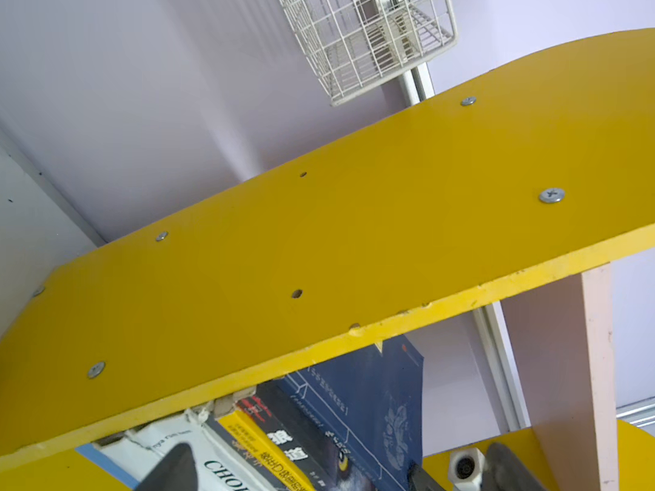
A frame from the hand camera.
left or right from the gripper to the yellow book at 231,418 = left
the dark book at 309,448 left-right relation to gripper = left
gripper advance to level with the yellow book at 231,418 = 8.0 centimeters
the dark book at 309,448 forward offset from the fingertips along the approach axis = 9.2 centimeters
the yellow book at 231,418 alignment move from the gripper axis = left: 5.6 centimeters, then down: 7.9 centimeters
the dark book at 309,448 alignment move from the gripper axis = left: 2.1 centimeters, then down: 11.6 centimeters
